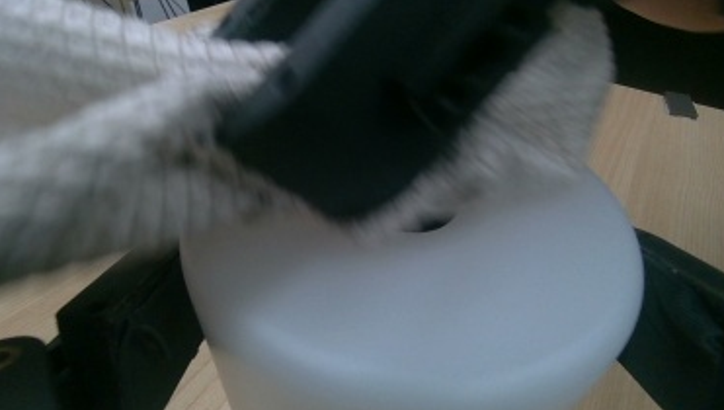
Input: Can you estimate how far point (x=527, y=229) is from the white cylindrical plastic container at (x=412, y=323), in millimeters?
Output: Approximately 25 millimeters.
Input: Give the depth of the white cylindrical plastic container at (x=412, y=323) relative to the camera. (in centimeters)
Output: Approximately 5.2 centimeters.
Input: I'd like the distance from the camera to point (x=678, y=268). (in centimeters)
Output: Approximately 7.0 centimeters.
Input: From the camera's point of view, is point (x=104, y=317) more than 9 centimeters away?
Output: Nope.
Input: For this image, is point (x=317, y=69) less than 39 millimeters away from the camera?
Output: Nope.
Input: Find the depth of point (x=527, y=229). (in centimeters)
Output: Approximately 6.4 centimeters.
